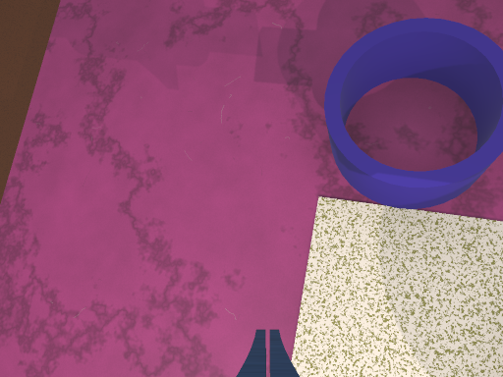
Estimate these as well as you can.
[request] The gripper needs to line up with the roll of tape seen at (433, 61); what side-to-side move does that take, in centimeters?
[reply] Right 9.5 centimeters
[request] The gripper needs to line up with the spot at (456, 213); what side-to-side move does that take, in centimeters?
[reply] Right 10.7 centimeters
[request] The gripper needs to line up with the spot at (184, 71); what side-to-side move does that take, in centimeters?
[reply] Left 6.1 centimeters
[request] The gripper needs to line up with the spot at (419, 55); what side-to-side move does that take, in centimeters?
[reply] Right 8.6 centimeters
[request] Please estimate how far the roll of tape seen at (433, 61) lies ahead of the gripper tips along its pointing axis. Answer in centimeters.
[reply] 13.7 centimeters
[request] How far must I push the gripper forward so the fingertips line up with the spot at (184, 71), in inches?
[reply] 7.9 inches
